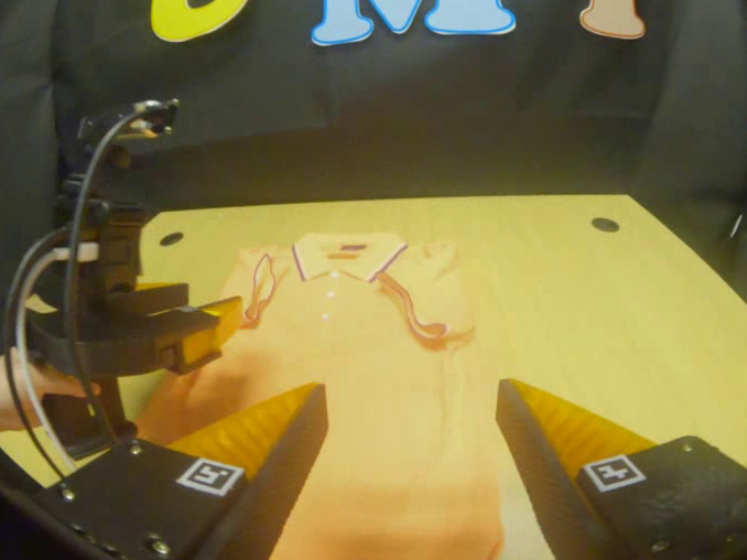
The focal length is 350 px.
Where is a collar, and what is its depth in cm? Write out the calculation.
Pixel: (358, 256)
Opposite edges: (294, 258), (395, 257)
Size in pixels = √((395 − 294)² + (258 − 257)²) = 101 px
True size ≈ 14.9 cm
Depth = focal length × true size / size in pixels = 350 × 14.9 / 101 = 51.6 cm
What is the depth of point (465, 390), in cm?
30.7
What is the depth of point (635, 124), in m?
0.573
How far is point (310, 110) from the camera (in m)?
0.577
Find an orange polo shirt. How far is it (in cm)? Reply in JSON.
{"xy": [358, 319], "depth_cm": 39.6}
